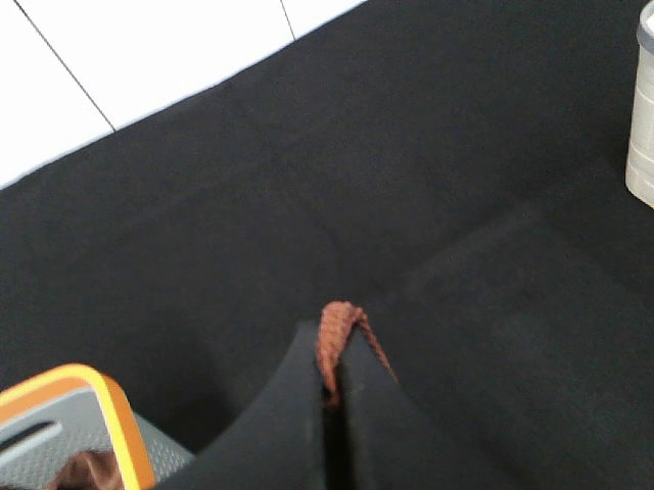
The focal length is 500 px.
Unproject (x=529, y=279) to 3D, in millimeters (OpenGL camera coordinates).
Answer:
(220, -61, -545)

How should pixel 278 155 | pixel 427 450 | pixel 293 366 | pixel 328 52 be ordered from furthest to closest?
1. pixel 328 52
2. pixel 278 155
3. pixel 293 366
4. pixel 427 450

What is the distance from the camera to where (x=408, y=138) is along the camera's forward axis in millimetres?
740

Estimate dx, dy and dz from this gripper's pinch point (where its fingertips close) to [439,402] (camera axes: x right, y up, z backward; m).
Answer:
(0.111, -0.143, -0.370)

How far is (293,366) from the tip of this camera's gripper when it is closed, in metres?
0.028

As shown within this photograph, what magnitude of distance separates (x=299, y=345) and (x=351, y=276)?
513 millimetres

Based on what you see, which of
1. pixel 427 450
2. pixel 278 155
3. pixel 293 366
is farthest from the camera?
pixel 278 155

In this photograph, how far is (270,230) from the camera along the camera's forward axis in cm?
70.2

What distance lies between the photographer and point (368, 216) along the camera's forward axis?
0.666 metres

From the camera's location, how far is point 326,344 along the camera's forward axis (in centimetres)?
10.0

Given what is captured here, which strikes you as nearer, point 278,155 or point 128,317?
point 128,317

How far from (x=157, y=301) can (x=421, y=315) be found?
350 millimetres

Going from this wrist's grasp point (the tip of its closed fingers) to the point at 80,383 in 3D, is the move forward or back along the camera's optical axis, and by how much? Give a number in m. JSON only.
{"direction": "forward", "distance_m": 0.288}

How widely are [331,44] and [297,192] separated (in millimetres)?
381

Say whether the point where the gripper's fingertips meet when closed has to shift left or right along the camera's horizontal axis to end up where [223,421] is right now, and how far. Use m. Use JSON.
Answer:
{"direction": "left", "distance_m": 0.108}

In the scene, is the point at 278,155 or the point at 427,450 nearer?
the point at 427,450

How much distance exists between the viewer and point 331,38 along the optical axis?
3.224 feet

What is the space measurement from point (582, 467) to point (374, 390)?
43.6 centimetres

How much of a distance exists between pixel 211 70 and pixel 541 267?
732 mm

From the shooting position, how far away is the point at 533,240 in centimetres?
57.4

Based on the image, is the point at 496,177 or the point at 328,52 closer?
the point at 496,177

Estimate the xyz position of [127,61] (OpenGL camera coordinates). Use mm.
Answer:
(-361, 293, -925)

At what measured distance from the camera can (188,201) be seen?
2.591 feet

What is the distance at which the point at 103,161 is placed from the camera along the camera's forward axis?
3.051 feet

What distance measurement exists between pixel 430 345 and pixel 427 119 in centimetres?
36.3

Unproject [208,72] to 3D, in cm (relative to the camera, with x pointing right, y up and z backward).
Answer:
(-23.0, 29.6, -100.2)

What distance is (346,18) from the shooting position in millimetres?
1011
